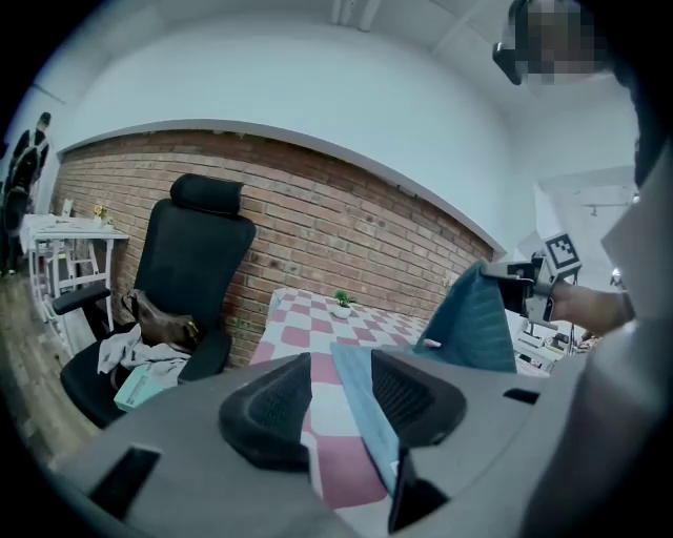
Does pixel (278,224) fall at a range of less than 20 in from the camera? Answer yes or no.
no

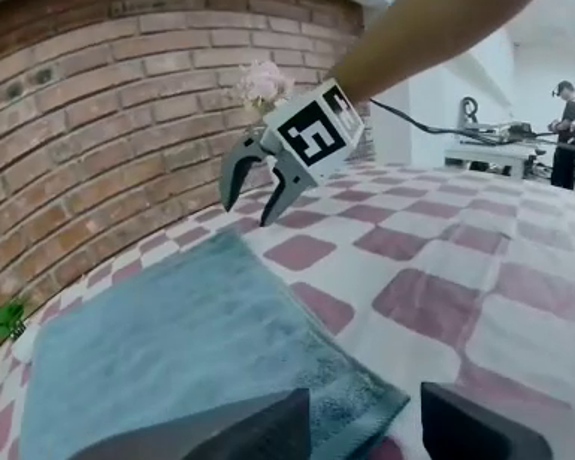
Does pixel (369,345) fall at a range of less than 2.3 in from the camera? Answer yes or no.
no

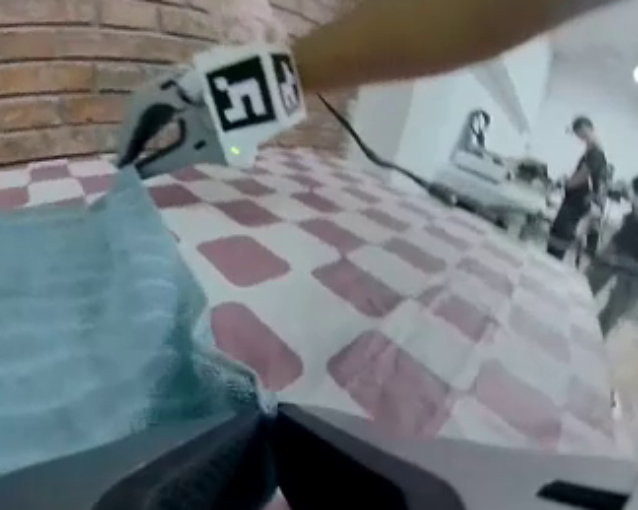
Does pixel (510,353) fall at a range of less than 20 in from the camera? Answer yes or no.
yes

